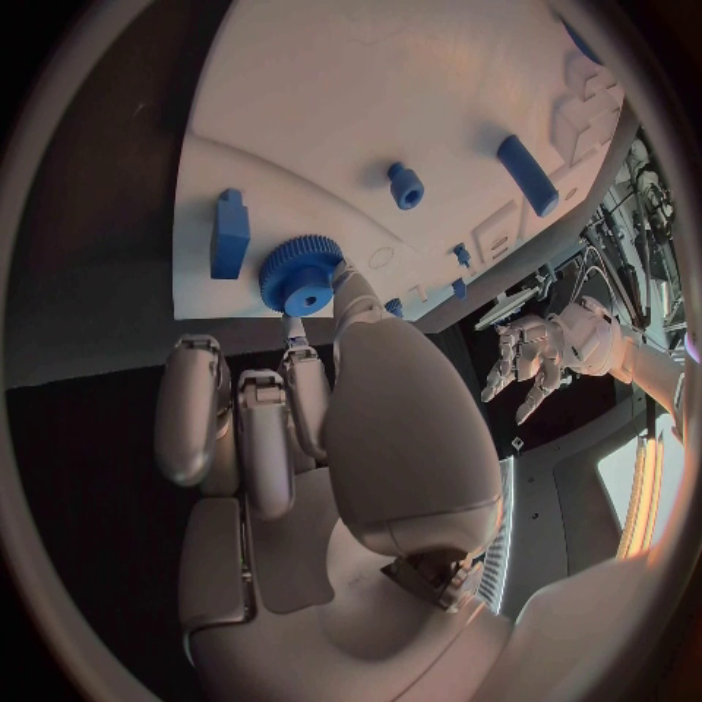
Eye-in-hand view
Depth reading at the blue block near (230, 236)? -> About 5.9 cm from the camera.
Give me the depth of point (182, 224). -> That's 6.5 cm.
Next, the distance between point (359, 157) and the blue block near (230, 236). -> It's about 5.5 cm.
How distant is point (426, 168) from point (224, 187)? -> roughly 9.5 cm
